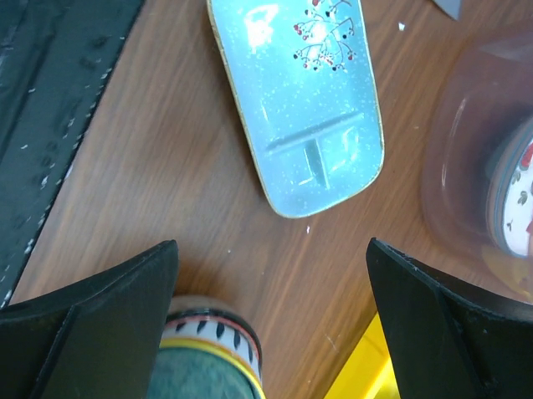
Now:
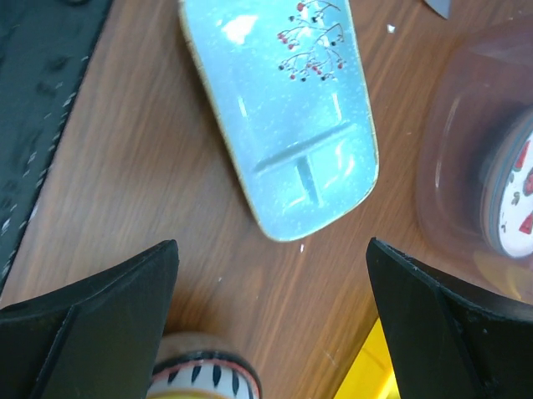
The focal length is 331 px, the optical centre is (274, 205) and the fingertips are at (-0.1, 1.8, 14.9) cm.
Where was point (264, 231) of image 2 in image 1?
[273, 206]
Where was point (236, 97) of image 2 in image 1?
[252, 81]
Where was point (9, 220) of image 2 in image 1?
[47, 177]
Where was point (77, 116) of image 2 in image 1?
[111, 89]
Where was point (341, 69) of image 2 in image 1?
[351, 61]
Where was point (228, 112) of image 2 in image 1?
[245, 93]
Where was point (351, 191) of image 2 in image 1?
[357, 177]
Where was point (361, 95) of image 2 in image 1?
[369, 86]
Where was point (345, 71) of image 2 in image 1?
[355, 62]
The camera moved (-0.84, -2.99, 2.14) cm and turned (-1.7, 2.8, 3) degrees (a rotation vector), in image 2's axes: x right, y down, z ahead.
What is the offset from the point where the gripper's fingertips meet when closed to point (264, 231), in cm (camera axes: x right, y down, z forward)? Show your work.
Same point in image 1: (273, 206)
Lens distortion: small
Corrected for the turn = (273, 206) rotated by (1.7, -2.8, -3) degrees = (257, 197)
Shift in y = 197 - 231 = -34 px
Pixels from centre = 197 - 205 = -8 px
Depth = (focal length * move down - pixels from centre * move ahead) / shift = (331 * (-2.99) - (-8) * 2.14) / (-34) = (-989.69 - (-17.12)) / (-34) = -972.57 / (-34) = 28.6 cm
Right of the camera = (x - centre x) * depth / focal length = (264 - 274) * 28.6 / 331 = -0.9 cm
Down from the camera = (y - centre y) * depth / focal length = (231 - 205) * 28.6 / 331 = 2.2 cm
Offset = (right, down, depth) - fingertips = (-0.9, 2.2, 28.6) - (-0.1, 1.8, 14.9) = (-0.8, 0.4, 13.7) cm
Would closing now pinch that exact spot? no
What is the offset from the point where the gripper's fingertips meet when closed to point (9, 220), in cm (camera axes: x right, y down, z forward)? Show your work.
Same point in image 1: (47, 177)
Lens distortion: small
Corrected for the turn = (47, 177) rotated by (1.7, -2.8, -3) degrees = (20, 179)
Shift in y = 179 - 220 = -41 px
Pixels from centre = 179 - 205 = -26 px
Depth = (focal length * move down - pixels from centre * move ahead) / shift = (331 * (-2.99) - (-26) * 2.14) / (-41) = (-989.69 - (-55.64)) / (-41) = -934.05 / (-41) = 22.8 cm
Right of the camera: about -18.6 cm
Down from the camera: about 1.0 cm
Offset = (right, down, depth) - fingertips = (-18.6, 1.0, 22.8) - (-0.1, 1.8, 14.9) = (-18.5, -0.8, 7.9) cm
Would closing now pinch that exact spot? no
